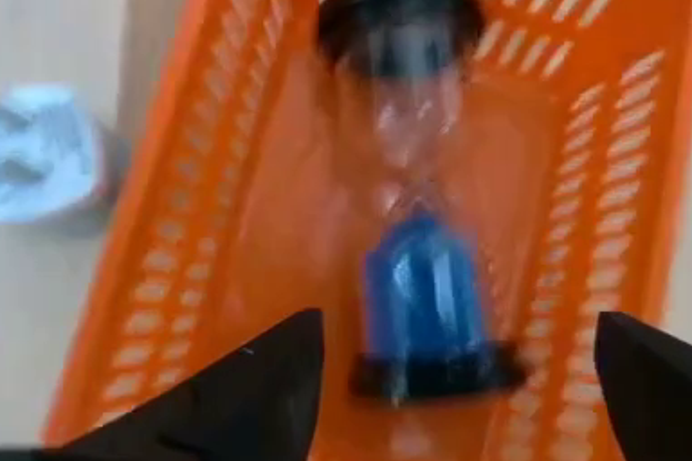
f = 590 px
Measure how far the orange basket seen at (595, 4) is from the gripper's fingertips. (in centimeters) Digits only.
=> 9.5
